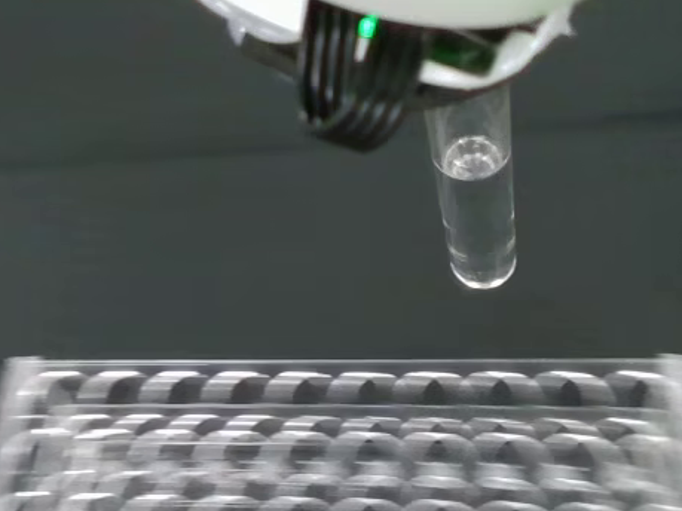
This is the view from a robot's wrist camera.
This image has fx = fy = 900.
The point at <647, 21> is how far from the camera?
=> 0.559 m
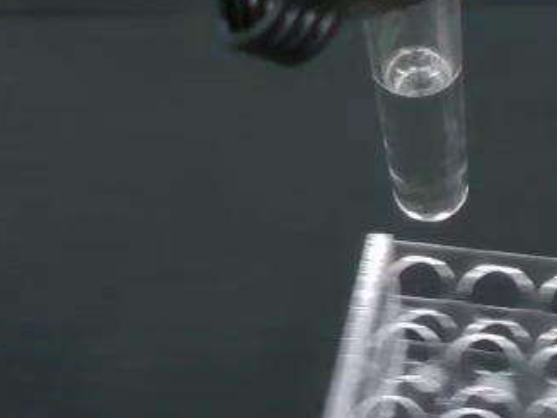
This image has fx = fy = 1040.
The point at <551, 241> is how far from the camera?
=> 0.415 m
